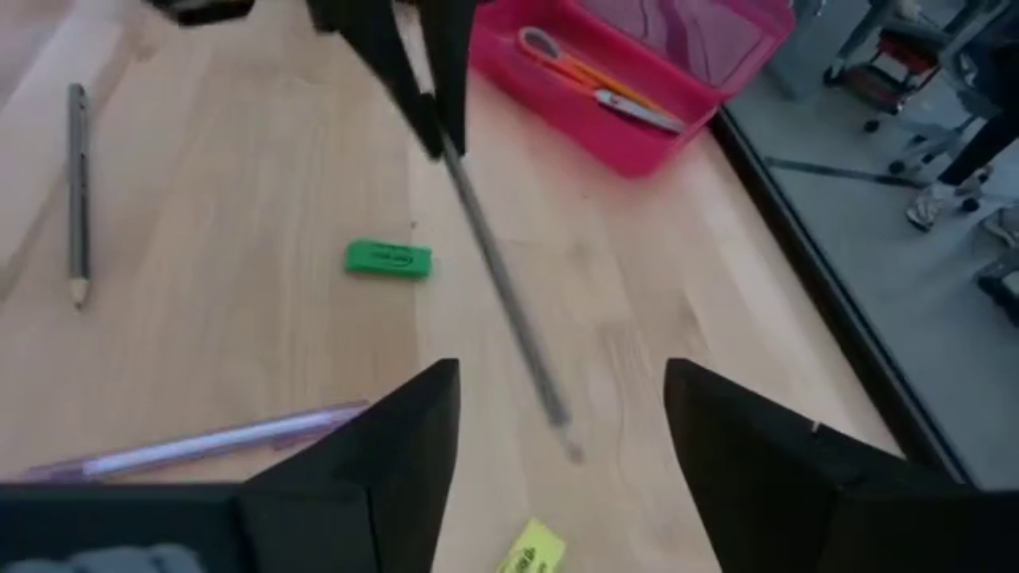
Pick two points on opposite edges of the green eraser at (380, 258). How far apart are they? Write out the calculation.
Actual size ≈ 4.9 cm
Edges: (346, 254), (432, 265)
Size in the image = √((432 − 346)² + (265 − 254)²) = 87 px
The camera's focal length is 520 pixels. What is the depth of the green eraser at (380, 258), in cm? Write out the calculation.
Depth = focal length × actual size ÷ size in the image = 520 × 4.9 ÷ 87 = 29.3 cm
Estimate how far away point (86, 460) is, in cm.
20.1
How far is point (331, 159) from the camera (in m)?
0.345
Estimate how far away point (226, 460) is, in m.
0.218
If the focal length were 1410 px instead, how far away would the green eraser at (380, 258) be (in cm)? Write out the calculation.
Depth = focal length × actual size ÷ size in the image = 1410 × 4.9 ÷ 87 = 79.4 cm
